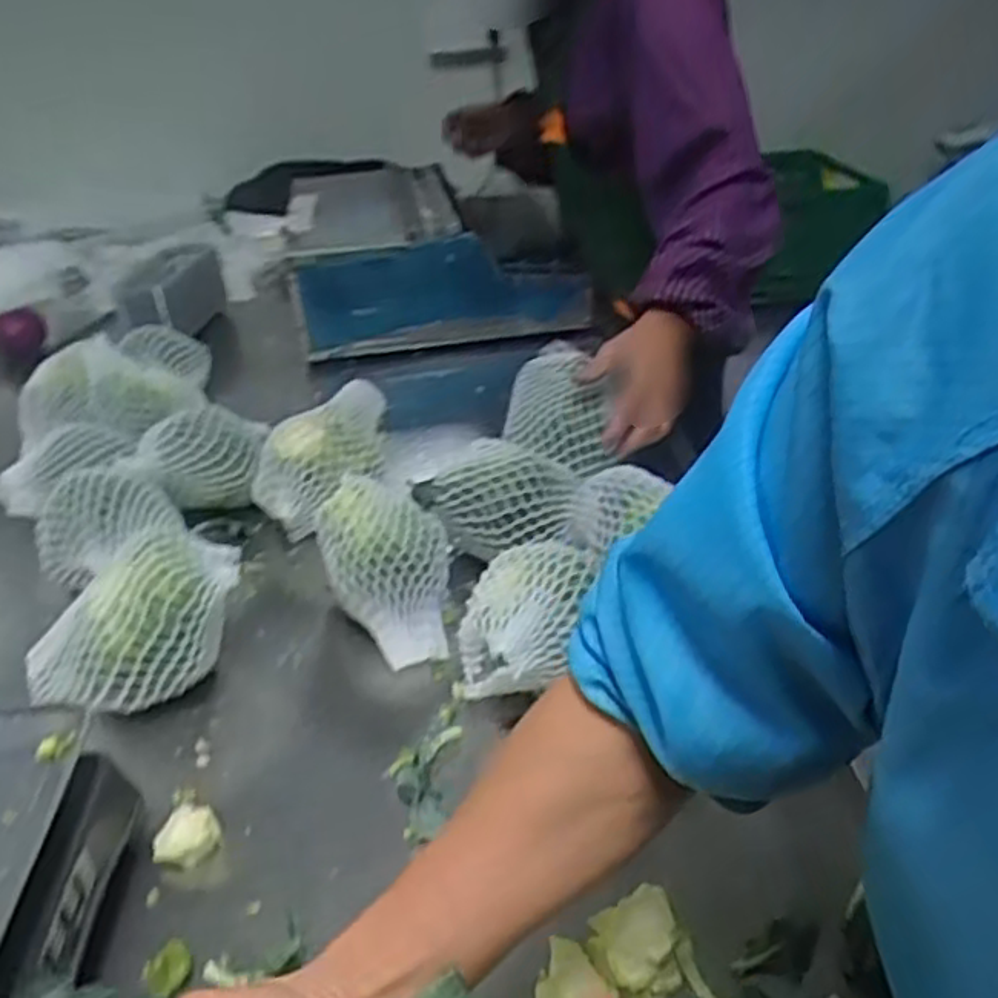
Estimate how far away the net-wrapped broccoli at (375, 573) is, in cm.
81.4
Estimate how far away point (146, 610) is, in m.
0.69
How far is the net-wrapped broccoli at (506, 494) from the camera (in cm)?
85.8
